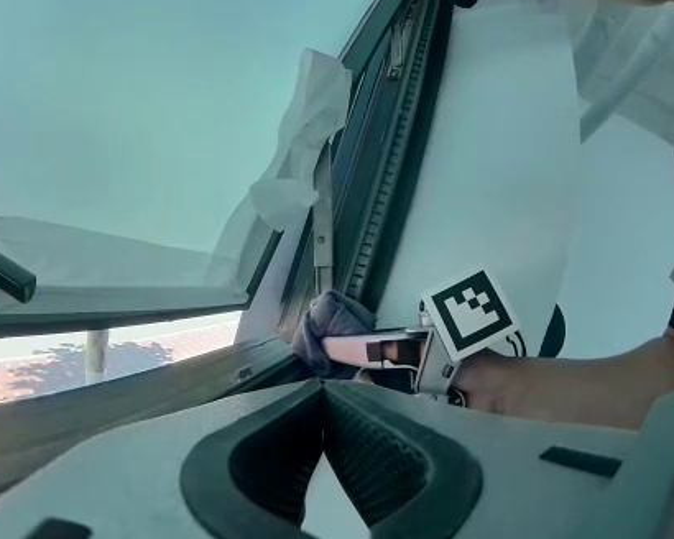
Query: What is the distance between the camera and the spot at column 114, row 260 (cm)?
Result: Maybe 19.7 centimetres.
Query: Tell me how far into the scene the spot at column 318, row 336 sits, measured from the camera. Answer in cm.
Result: Estimated at 28.0 centimetres.
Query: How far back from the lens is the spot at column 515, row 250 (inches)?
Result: About 12.6 inches from the camera.
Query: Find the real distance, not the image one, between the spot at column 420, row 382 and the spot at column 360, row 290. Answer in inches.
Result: Roughly 6.4 inches.
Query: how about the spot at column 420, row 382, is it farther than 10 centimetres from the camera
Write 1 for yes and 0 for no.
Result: 1
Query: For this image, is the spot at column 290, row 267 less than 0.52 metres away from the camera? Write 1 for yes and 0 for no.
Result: 1
